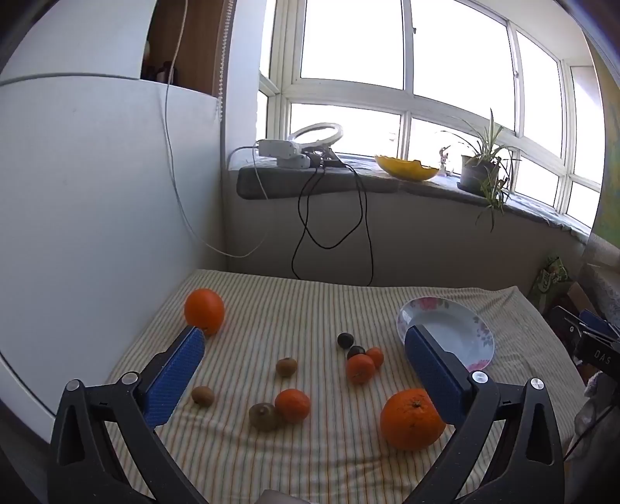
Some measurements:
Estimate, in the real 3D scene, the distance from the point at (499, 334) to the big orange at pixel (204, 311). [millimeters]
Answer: 503 millimeters
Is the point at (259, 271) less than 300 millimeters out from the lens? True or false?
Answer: false
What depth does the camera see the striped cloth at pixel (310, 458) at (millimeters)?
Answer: 170 millimeters
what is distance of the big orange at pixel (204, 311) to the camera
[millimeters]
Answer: 313 millimeters
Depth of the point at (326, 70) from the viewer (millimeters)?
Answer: 1029 millimeters
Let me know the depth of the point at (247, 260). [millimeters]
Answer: 688 millimeters
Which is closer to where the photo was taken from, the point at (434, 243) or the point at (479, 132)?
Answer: the point at (434, 243)
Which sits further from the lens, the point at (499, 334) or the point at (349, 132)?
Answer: the point at (349, 132)
